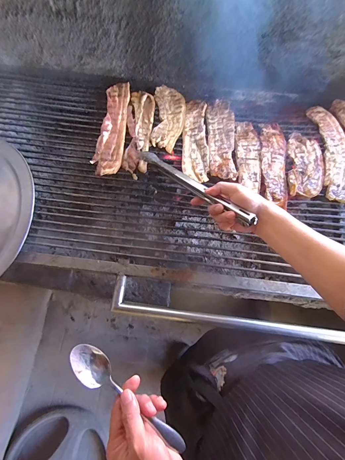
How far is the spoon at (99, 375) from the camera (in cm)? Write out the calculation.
Edges: (74, 347), (181, 454)
True span across the line of sight ≈ 20.9 cm
Span in pixels = sqrt((181 - 74)^2 + (454 - 347)^2) = 151 px
Focal length ≈ 260 px
Depth = focal length * true span / span in pixels = 260 * 20.9 / 151 = 36.0 cm
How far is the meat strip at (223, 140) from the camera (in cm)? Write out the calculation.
Edges: (219, 99), (223, 179)
True span across the line of sight ≈ 21.5 cm
Span in pixels = sqrt((223 - 219)^2 + (179 - 99)^2) = 80 px
Depth = focal length * true span / span in pixels = 260 * 21.5 / 80 = 69.9 cm
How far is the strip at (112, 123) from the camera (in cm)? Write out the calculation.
Edges: (123, 83), (102, 175)
True span across the line of sight ≈ 26.0 cm
Span in pixels = sqrt((123 - 102)^2 + (175 - 83)^2) = 94 px
Depth = focal length * true span / span in pixels = 260 * 26.0 / 94 = 71.9 cm
